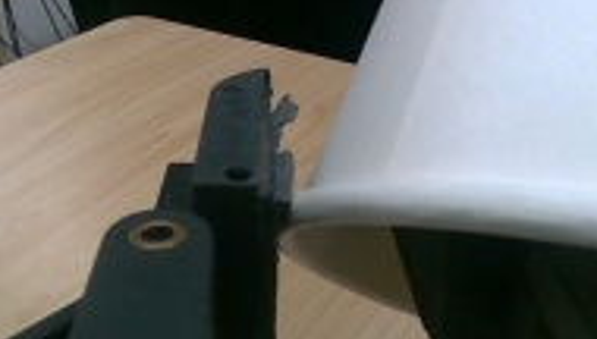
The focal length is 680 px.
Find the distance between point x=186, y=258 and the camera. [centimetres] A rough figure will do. 7
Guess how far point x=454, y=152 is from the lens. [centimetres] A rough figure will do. 6
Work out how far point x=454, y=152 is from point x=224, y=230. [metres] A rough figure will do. 0.03
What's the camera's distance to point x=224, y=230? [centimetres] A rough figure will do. 8
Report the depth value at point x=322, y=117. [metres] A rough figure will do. 0.41
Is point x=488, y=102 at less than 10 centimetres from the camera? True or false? True.
